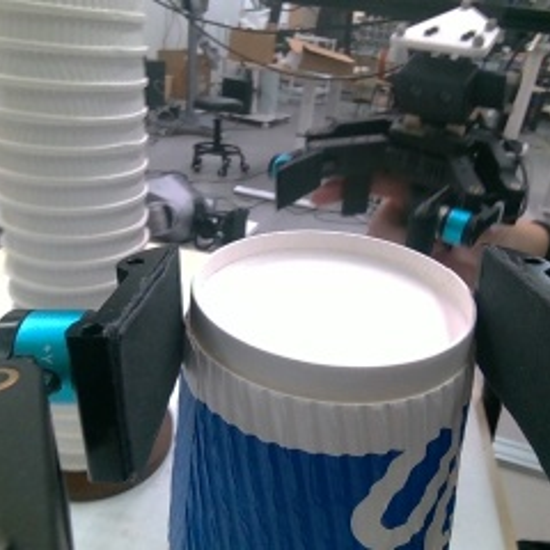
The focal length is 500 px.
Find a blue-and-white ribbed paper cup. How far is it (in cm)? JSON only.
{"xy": [326, 383], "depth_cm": 8.0}
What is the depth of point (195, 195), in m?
2.169
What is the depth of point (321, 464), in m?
0.082
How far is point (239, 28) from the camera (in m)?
2.468
